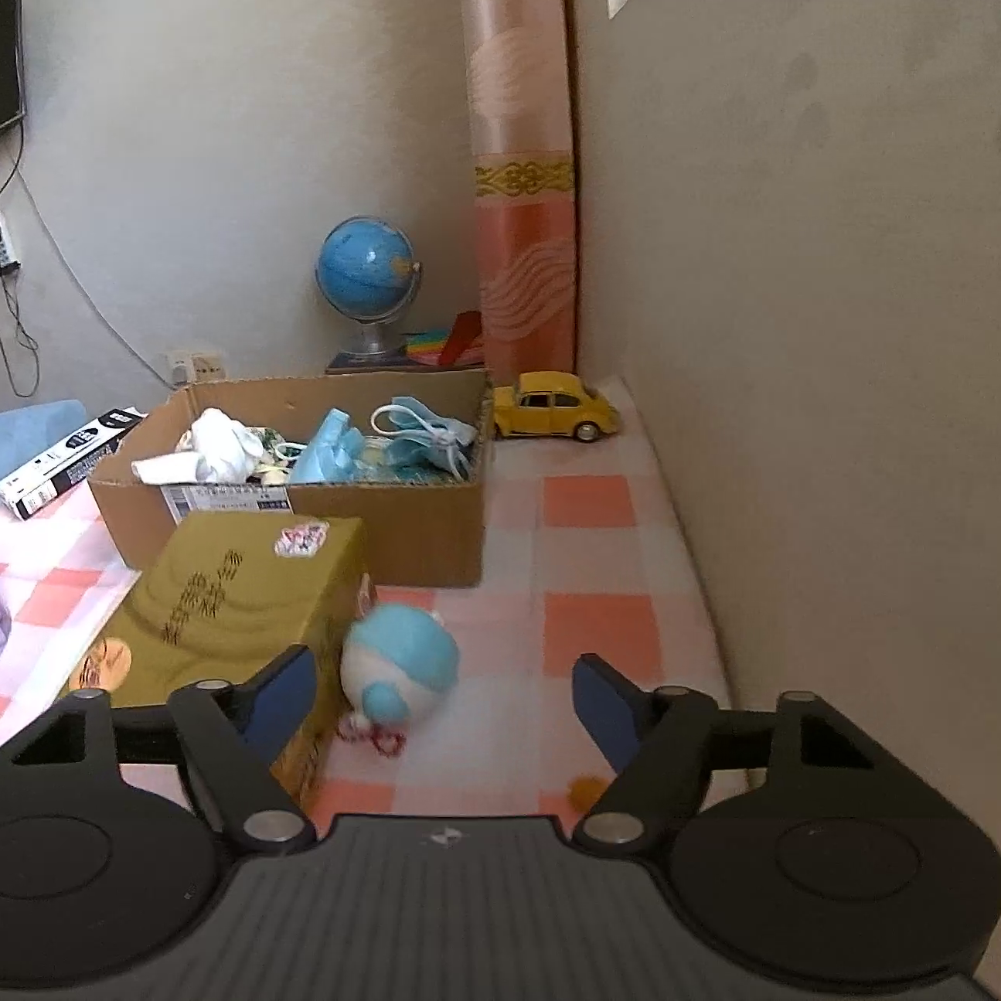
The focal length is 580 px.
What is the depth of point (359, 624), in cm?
22.5
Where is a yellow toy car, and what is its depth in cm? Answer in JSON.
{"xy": [544, 402], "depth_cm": 41.4}
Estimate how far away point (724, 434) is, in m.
0.26
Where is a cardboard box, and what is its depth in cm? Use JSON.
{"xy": [424, 531], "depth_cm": 27.4}
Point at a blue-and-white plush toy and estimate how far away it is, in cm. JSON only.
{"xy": [398, 660], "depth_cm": 21.3}
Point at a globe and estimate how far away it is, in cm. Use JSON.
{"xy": [369, 273], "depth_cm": 100.4}
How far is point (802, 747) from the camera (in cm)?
7.4
